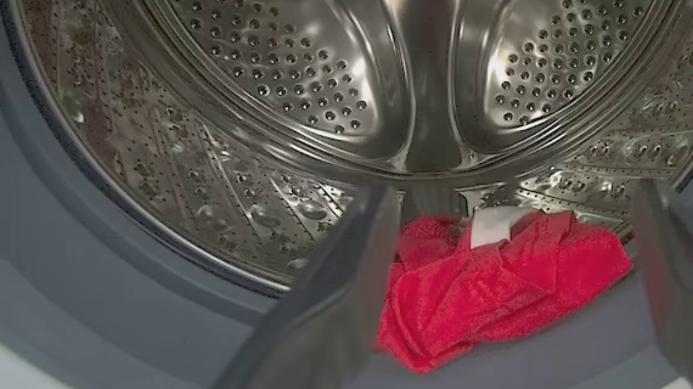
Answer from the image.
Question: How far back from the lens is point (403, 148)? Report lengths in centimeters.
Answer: Looks like 62.3 cm.

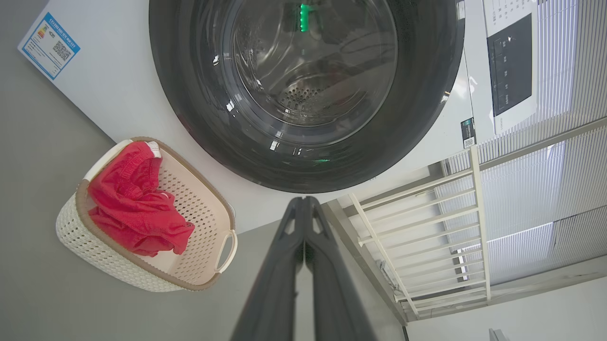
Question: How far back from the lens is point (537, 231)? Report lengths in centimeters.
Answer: Looks like 213.6 cm.

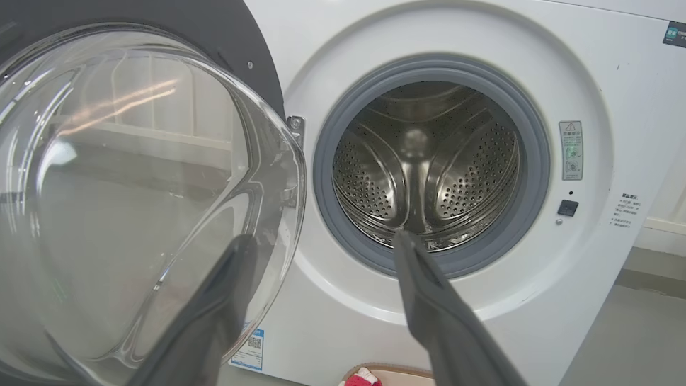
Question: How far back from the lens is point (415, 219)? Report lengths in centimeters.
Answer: Looks like 93.1 cm.

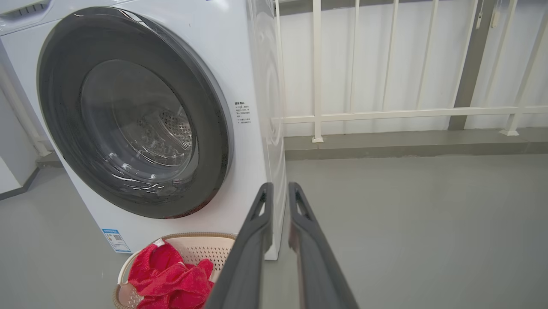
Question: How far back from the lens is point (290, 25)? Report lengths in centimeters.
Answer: Looks like 125.7 cm.

